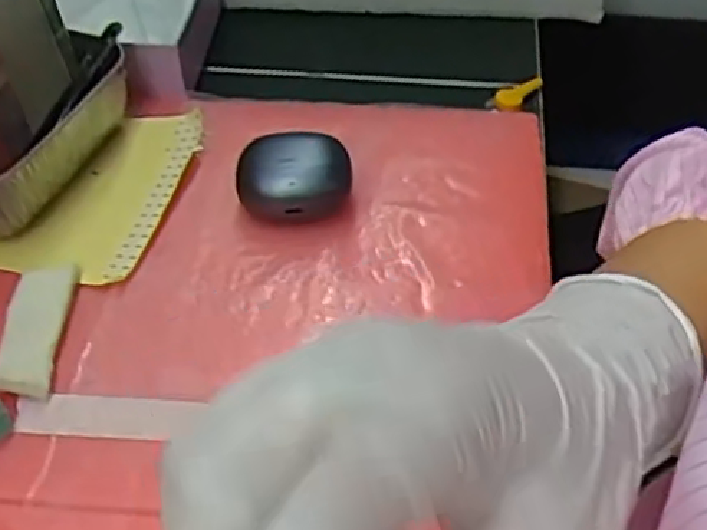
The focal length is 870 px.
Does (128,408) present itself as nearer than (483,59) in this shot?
Yes

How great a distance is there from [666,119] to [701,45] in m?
0.126

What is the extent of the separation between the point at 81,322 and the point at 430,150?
8.18 inches

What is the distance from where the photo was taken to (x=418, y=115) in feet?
1.623

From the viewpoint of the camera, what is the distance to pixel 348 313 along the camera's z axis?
395 millimetres

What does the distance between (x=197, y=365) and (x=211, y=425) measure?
20.2 cm

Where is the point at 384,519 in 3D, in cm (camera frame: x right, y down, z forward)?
(0.5, 4.5, 15.4)

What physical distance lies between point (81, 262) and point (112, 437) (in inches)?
3.88

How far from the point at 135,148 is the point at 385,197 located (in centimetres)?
13.8

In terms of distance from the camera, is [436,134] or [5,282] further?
[436,134]

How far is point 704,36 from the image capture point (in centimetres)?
136.0

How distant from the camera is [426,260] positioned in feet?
1.370

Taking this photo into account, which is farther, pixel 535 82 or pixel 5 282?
pixel 535 82

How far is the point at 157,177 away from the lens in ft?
1.479

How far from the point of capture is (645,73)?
1351 millimetres

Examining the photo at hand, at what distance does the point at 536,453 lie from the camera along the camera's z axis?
0.173 m

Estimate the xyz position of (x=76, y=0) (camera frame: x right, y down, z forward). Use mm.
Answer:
(-168, -161, 532)

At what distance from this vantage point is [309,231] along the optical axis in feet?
1.406

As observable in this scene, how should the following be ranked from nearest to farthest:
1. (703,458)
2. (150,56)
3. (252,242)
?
1. (703,458)
2. (252,242)
3. (150,56)

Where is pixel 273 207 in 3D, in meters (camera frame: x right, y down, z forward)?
(-0.039, -0.028, 0.425)

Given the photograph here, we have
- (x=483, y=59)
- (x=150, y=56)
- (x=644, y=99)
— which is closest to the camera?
(x=150, y=56)

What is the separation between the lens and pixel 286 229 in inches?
16.92

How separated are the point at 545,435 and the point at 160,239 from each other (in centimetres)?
28.4
